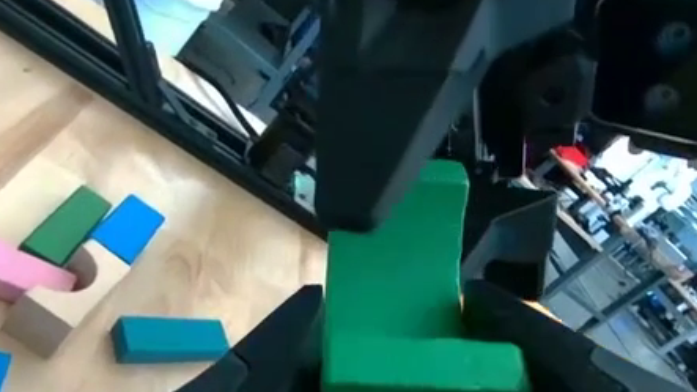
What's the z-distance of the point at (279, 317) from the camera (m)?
Estimated at 0.086 m.
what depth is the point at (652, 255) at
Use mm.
Depth: 3354 mm.
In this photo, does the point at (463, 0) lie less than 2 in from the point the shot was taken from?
no
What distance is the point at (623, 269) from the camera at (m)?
Maybe 3.666 m.
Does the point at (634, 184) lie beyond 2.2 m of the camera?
yes
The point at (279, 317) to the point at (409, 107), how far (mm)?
About 46 mm, straight-line.
